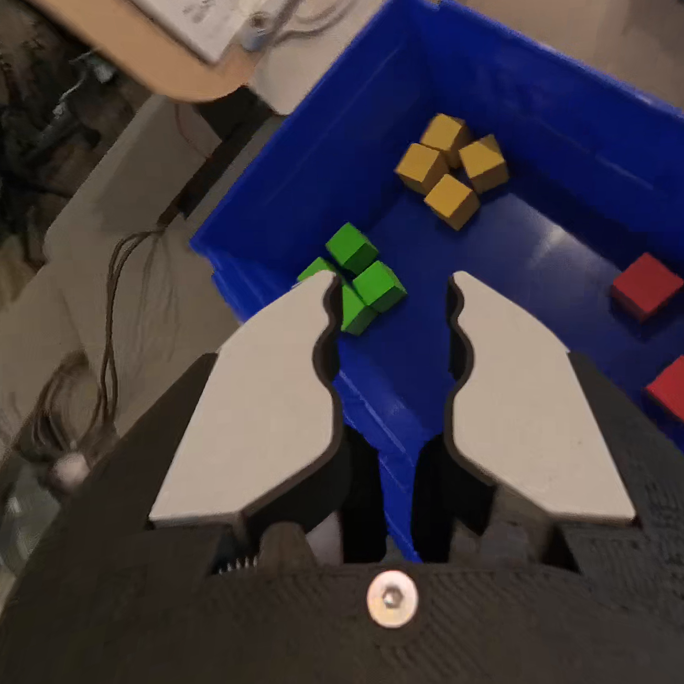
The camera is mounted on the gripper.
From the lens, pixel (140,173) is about 512 mm away.
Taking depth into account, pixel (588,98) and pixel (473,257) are 124 mm apart.
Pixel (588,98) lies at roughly 180 mm from the camera.
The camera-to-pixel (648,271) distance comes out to 209 mm.
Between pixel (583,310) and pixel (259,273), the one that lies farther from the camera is pixel (259,273).
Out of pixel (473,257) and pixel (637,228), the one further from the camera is pixel (473,257).
